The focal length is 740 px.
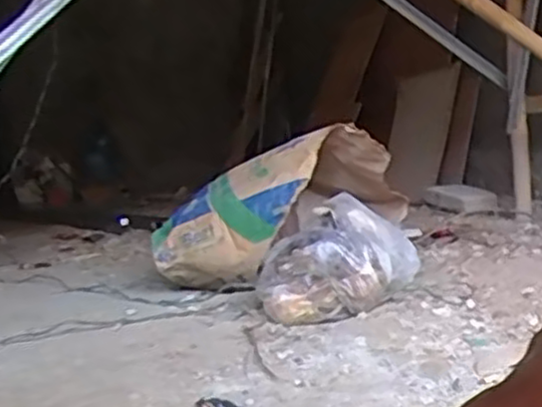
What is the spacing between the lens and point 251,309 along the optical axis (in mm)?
1488

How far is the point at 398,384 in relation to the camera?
3.290 feet

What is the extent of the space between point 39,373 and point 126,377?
0.537 ft

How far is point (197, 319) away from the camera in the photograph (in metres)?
1.481

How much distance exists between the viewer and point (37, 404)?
3.479ft

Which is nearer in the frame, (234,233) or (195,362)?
(195,362)

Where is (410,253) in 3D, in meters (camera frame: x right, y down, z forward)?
(0.292, 0.105, 1.534)

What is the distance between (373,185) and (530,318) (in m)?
0.556

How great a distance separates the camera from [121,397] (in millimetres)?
1049

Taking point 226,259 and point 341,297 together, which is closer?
point 341,297

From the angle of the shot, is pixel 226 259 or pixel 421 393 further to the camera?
pixel 226 259

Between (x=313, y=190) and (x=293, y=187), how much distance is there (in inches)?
4.57

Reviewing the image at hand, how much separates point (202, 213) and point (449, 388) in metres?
0.882

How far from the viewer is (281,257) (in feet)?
4.725

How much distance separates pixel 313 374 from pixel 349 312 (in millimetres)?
319

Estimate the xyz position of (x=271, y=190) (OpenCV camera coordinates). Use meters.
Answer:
(0.001, -0.029, 1.599)

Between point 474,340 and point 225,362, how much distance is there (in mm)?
398

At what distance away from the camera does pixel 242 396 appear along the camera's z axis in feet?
3.259

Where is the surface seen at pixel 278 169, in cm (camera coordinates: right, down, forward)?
(1.7, -7.7, 166.4)

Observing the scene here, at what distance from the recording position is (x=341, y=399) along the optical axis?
0.940m

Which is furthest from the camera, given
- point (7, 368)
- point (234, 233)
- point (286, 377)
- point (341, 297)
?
point (234, 233)

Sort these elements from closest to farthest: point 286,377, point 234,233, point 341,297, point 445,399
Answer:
1. point 445,399
2. point 286,377
3. point 341,297
4. point 234,233

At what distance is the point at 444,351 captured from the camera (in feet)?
3.699
